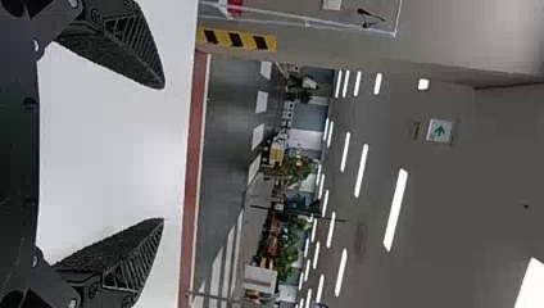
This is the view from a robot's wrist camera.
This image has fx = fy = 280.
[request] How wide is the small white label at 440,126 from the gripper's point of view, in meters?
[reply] Approximately 0.236 meters
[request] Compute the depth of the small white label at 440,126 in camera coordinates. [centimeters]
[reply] Approximately 290.6 centimeters
